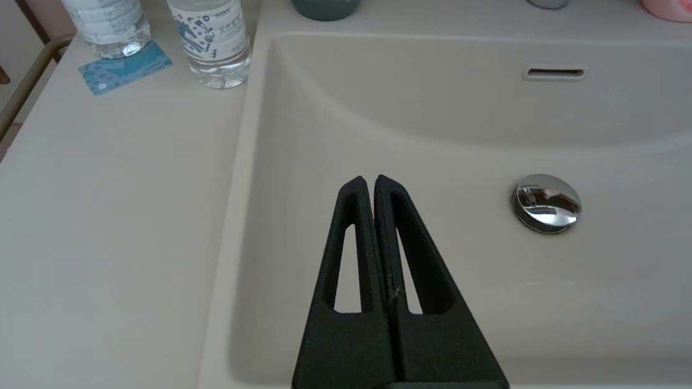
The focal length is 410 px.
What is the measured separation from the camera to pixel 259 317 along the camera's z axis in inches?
10.75

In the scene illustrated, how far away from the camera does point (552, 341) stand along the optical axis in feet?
1.159

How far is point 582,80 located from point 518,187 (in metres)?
0.129

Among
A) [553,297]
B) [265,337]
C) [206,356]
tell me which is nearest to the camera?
[206,356]

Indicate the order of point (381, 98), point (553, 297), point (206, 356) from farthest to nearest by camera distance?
point (381, 98) > point (553, 297) > point (206, 356)

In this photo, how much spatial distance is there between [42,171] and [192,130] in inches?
5.39

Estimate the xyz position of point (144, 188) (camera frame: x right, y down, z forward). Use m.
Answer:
(-0.179, -0.005, 0.353)

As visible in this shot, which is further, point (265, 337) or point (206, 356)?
point (265, 337)

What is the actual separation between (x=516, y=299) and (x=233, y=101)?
0.340 m

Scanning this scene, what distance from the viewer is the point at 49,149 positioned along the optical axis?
371mm

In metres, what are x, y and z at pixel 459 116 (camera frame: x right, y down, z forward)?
(0.125, -0.087, 0.458)

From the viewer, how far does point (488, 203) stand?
1.453ft

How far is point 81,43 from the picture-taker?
1.503 feet

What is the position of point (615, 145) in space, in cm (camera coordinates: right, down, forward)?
(30.8, -5.7, 47.3)

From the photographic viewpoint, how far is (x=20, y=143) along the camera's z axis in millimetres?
373

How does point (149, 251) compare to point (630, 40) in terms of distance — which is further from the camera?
point (630, 40)

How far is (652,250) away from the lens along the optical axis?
1.323ft

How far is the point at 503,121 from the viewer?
46.3cm

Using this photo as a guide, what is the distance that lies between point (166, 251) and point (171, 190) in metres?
0.061

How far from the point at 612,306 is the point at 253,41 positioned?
1.444 feet

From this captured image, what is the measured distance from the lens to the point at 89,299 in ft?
0.962

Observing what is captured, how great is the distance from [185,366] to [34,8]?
0.519 meters

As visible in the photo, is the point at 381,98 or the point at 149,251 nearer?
the point at 149,251
